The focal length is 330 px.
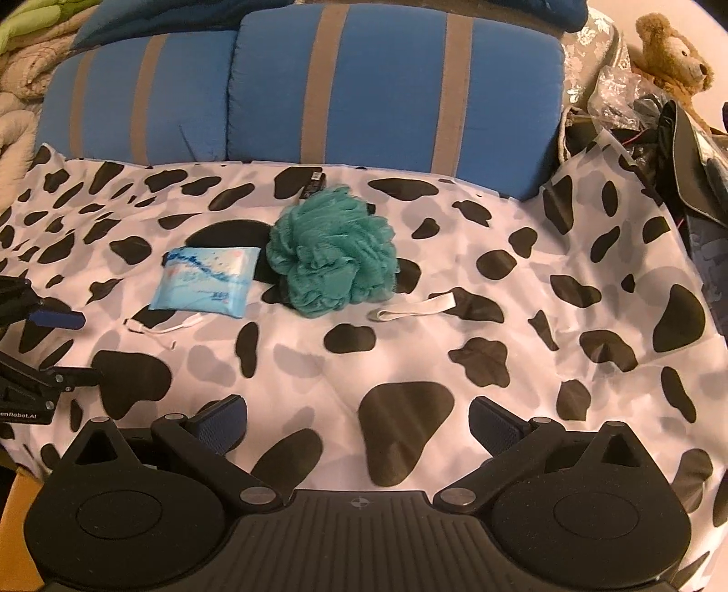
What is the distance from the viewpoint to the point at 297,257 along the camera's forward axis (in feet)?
1.075

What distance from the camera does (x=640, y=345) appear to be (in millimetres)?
278

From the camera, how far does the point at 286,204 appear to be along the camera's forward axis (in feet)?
1.639

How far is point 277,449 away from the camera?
24.1 centimetres

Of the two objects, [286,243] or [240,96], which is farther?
[240,96]

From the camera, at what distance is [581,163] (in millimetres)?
402

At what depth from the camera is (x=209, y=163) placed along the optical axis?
568 mm

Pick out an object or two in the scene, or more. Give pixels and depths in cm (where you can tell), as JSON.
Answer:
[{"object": "pack", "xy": [205, 283], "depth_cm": 33.7}, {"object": "cable", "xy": [190, 321]}, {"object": "sponge", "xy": [332, 255], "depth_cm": 29.2}, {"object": "white strap", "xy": [413, 310], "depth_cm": 33.9}, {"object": "brown teddy bear", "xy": [673, 59]}]

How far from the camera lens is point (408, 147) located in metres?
0.502

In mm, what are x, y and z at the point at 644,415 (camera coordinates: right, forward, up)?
(283, 240, -97)

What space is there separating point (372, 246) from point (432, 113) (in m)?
0.322

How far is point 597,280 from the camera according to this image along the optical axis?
365 mm

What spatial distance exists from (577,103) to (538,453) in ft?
2.279

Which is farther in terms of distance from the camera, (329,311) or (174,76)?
(174,76)

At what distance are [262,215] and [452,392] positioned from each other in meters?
0.371

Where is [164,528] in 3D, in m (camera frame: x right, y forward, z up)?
(-0.033, 0.042, -0.036)

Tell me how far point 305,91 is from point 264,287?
0.359 metres

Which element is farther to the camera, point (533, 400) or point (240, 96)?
point (240, 96)
